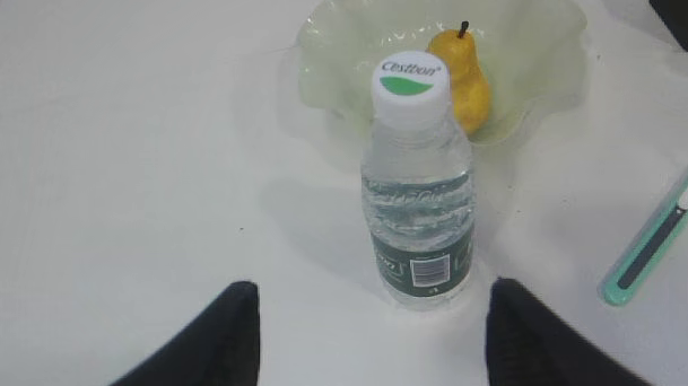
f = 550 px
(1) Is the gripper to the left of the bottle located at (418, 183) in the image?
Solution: yes
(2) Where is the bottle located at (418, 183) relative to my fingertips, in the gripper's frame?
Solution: right: 2.2 centimeters, down: 2.1 centimeters, forward: 13.0 centimeters
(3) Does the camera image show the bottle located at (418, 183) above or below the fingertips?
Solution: above
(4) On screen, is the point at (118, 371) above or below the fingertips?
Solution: below
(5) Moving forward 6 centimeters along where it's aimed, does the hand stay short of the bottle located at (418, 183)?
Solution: yes
